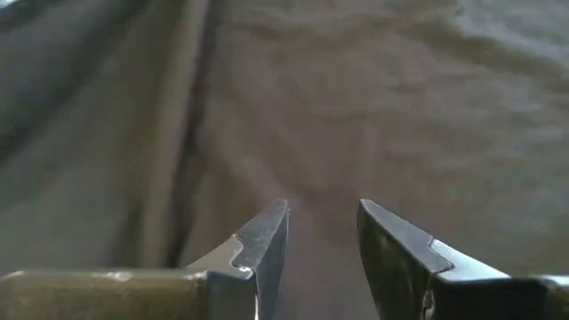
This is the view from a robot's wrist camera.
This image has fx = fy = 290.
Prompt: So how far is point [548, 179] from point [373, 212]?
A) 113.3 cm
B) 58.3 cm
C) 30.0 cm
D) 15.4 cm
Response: D

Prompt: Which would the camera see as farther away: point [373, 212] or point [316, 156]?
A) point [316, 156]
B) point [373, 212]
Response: A

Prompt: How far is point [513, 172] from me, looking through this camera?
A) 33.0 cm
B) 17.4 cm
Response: B

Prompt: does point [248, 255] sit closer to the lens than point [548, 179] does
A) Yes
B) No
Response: A

